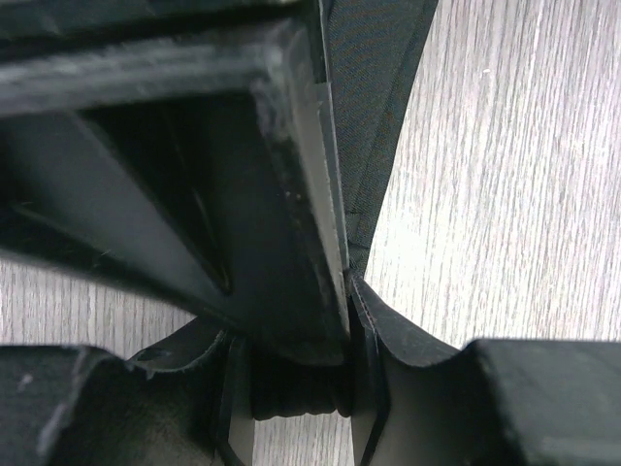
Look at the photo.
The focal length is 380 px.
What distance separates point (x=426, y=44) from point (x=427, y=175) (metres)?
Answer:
around 0.051 metres
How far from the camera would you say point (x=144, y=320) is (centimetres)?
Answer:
around 15.1 centimetres
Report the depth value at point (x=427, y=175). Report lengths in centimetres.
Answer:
around 15.2 centimetres
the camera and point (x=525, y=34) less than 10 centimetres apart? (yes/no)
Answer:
no
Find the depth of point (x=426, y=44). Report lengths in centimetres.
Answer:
around 14.9 centimetres
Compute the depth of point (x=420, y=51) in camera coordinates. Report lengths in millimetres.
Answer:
around 147 millimetres
